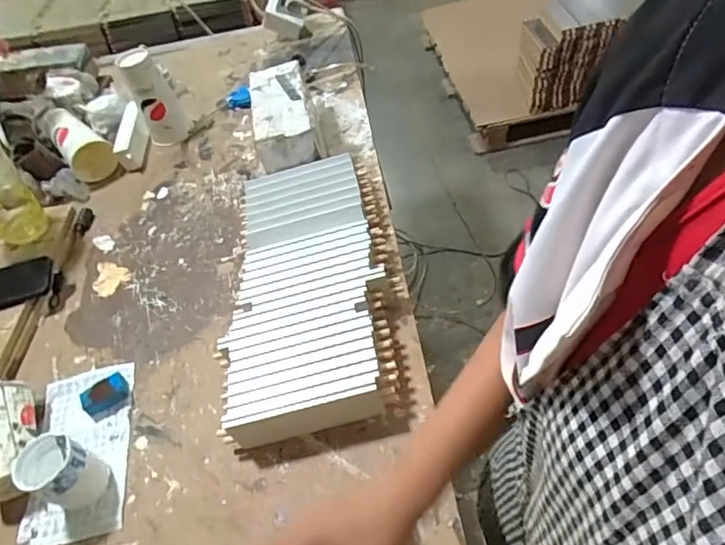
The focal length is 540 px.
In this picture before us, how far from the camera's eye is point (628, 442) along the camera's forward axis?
9.57 inches

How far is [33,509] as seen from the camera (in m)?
0.652

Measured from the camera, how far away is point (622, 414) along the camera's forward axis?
248mm

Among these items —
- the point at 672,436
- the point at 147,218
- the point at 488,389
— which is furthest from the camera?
the point at 147,218

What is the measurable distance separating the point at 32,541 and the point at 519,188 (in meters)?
1.934

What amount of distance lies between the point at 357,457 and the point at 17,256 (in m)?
0.747

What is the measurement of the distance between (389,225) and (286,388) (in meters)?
0.334

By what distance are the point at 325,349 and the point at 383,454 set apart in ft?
0.446

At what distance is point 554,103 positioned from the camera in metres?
2.204

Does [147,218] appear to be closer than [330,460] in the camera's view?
No

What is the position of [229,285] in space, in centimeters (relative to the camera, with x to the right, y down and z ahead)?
(-20.6, 2.0, 83.3)

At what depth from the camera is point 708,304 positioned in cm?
20.6

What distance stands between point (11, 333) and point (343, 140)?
64.1cm

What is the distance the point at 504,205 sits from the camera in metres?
2.042

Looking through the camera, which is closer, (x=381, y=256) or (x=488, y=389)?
(x=488, y=389)

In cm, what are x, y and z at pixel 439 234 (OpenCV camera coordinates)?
(28.1, -13.7, 196.6)

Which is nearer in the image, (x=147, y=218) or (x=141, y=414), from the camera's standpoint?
(x=141, y=414)

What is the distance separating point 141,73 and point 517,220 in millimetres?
1374

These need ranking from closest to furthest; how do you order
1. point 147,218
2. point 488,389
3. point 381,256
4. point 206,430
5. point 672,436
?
point 672,436 < point 488,389 < point 206,430 < point 381,256 < point 147,218

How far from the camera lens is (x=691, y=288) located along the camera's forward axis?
21.2cm

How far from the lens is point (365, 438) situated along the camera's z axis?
62.1cm

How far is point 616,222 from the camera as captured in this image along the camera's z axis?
0.255m

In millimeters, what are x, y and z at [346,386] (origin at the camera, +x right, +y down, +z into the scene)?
(-17, 127, 599)
